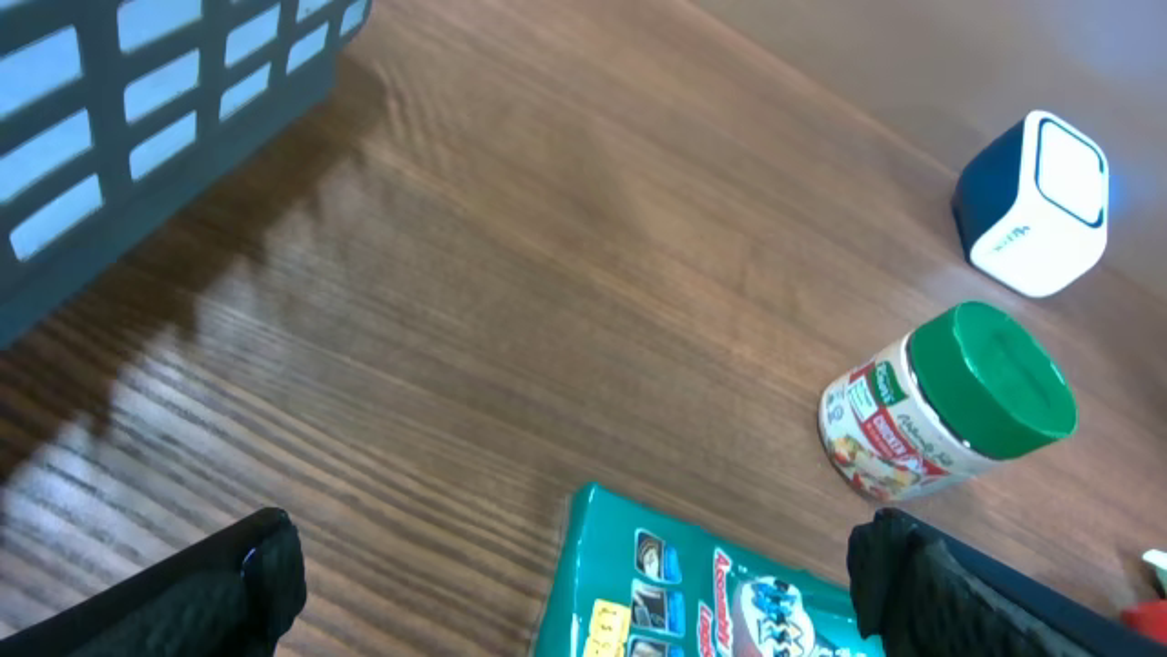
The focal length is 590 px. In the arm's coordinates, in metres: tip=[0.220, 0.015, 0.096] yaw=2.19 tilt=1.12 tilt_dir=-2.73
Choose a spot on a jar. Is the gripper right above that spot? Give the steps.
Jar: pixel (958, 400)
Spot straight below the gripper: (430, 637)
Offset right in the image: about 0.184 m
Offset up in the image: about 0.089 m
Image right, in the arm's axes = (cos(yaw), sin(yaw)) = (cos(2.19), sin(2.19)) = (-0.580, 0.814)
Image up, in the arm's axes = (-sin(yaw), cos(yaw)) = (-0.814, -0.580)
Move = offset right * image right + offset up * image up = 0.184 * (-0.580, 0.814) + 0.089 * (-0.814, -0.580) = (-0.179, 0.098) m
Goal = tip + move = (0.220, 0.015) + (-0.179, 0.098) = (0.041, 0.113) m
Distance to move = sqrt((-0.179)^2 + 0.098^2) = 0.204 m
Lined up (within 0.02 m)? 0.204 >= 0.02, so no
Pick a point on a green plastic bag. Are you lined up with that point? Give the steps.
Green plastic bag: pixel (662, 592)
Spot straight below the gripper: (430, 637)
Offset right in the image: about 0.072 m
Offset up in the image: about 0.016 m
Image right, in the arm's axes = (cos(yaw), sin(yaw)) = (cos(2.19), sin(2.19)) = (-0.580, 0.814)
Image up, in the arm's axes = (-sin(yaw), cos(yaw)) = (-0.814, -0.580)
Move = offset right * image right + offset up * image up = 0.072 * (-0.580, 0.814) + 0.016 * (-0.814, -0.580) = (-0.055, 0.049) m
Goal = tip + move = (0.220, 0.015) + (-0.055, 0.049) = (0.165, 0.064) m
Distance to move = sqrt((-0.055)^2 + 0.049^2) = 0.074 m
Lined up (within 0.02 m)? 0.074 >= 0.02, so no
